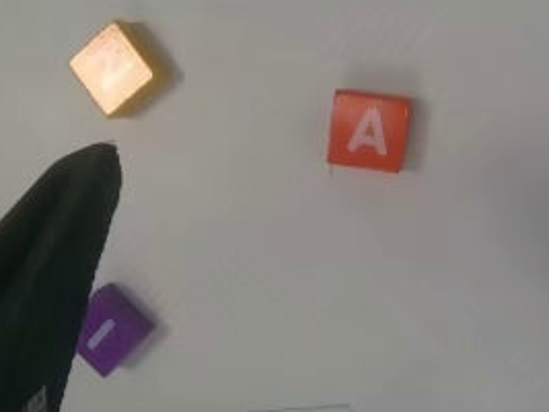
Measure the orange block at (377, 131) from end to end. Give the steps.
Physical size ≈ 3.0 cm
Edge pixels: (332, 125), (408, 136)
Size in pixels = √((408 - 332)² + (136 - 125)²) = 77 px
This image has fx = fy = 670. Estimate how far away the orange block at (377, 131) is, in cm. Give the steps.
Depth = focal length × physical size / size in pixels = 670 × 3.0 / 77 = 26.1 cm
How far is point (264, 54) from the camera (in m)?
0.283
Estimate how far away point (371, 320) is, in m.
0.291
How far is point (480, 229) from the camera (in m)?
0.278
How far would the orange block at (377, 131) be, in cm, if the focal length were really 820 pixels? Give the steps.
Depth = focal length × physical size / size in pixels = 820 × 3.0 / 77 = 31.9 cm
